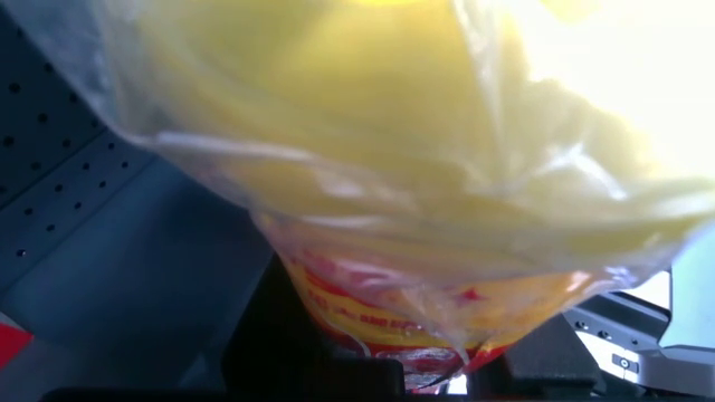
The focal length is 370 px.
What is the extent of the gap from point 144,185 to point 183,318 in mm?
135

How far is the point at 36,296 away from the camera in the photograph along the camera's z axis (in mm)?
268

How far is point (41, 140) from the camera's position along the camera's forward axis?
0.260 m

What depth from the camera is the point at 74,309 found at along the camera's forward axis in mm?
264

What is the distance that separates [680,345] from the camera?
1.055ft

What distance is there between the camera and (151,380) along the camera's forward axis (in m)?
0.242

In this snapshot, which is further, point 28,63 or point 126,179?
point 126,179

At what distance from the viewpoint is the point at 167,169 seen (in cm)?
34.3

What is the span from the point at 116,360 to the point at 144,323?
2.7 centimetres

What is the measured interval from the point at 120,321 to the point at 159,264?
47 mm

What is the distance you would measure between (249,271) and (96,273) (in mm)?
113

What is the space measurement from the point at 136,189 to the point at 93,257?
2.71 inches

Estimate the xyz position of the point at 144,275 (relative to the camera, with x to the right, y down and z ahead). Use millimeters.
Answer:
(-160, 51, 282)

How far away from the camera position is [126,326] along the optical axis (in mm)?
260

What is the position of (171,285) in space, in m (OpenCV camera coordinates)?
(-0.138, 0.058, 0.279)

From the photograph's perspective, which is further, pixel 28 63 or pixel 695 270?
pixel 695 270

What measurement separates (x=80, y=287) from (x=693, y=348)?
1.620ft

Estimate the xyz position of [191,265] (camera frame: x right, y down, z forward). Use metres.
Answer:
(-0.127, 0.044, 0.289)

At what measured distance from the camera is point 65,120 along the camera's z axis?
269mm

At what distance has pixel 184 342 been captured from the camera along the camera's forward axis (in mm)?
256
